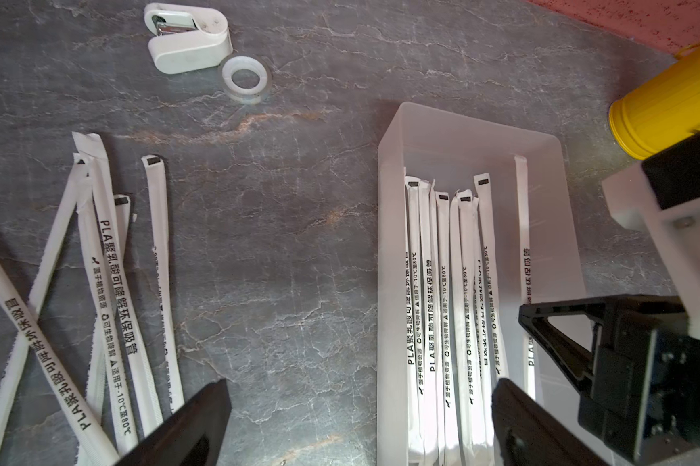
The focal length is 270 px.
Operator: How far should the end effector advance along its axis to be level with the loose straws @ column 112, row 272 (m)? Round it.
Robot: 0.10 meters.
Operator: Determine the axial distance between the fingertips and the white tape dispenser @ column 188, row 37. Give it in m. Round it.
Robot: 0.21 meters.
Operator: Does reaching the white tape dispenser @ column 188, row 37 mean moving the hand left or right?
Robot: Left.
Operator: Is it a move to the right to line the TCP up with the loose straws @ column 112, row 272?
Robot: Nope.
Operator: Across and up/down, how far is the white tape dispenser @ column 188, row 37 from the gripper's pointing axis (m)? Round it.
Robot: 0.14 meters left, 0.13 meters up.
